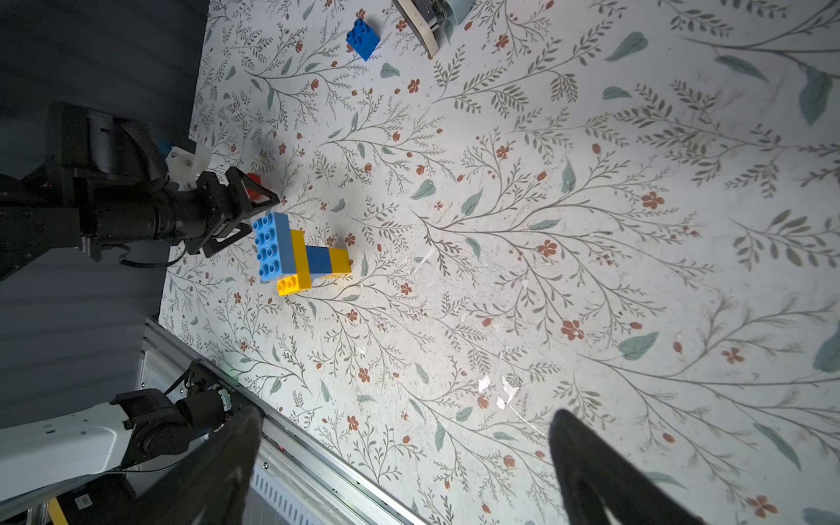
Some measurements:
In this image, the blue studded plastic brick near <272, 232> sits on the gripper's left.
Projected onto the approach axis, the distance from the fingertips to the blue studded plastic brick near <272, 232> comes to 22.1 centimeters.
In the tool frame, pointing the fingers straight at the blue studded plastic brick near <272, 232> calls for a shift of 14.2 centimeters left and 2.8 centimeters down.
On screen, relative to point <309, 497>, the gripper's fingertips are higher.
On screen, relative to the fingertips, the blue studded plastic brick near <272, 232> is higher.
